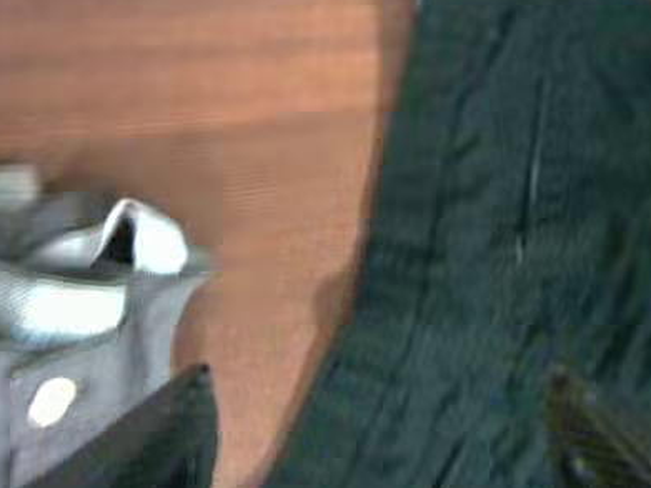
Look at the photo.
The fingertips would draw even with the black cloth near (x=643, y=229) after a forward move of 25 cm.
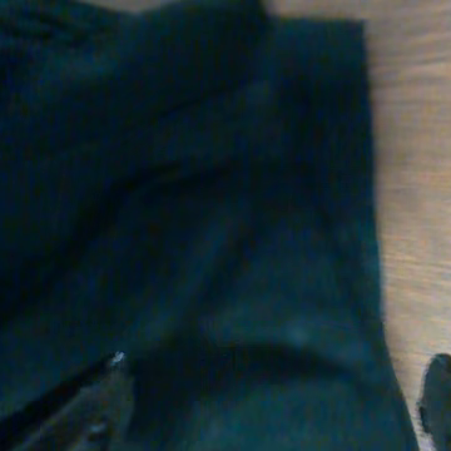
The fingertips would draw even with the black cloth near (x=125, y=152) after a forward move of 13 cm.
